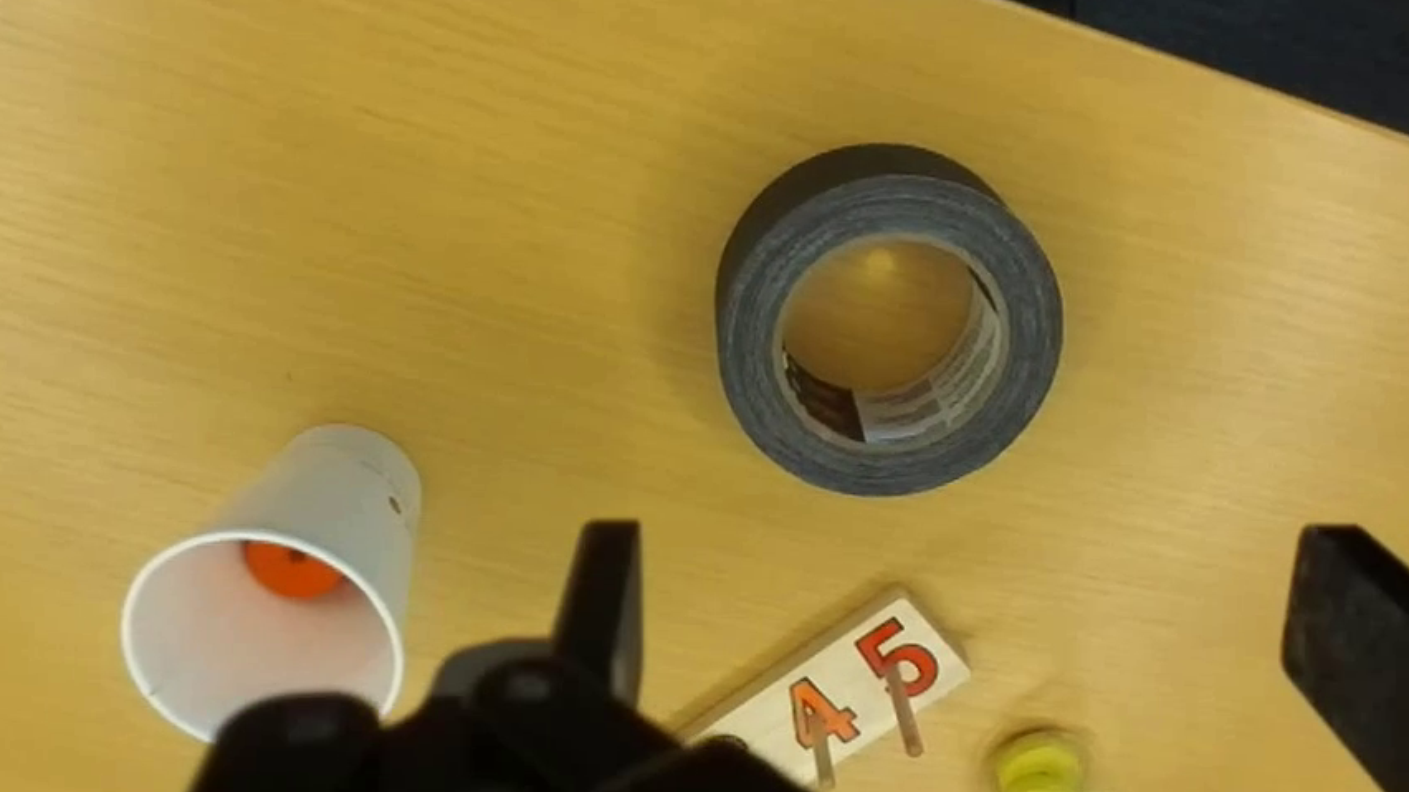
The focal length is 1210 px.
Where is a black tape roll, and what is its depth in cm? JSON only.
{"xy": [878, 443], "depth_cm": 44.2}
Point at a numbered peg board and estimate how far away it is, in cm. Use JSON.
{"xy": [887, 637], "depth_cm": 51.8}
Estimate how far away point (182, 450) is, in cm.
48.1
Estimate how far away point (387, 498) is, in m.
0.447
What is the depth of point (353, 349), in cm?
46.7
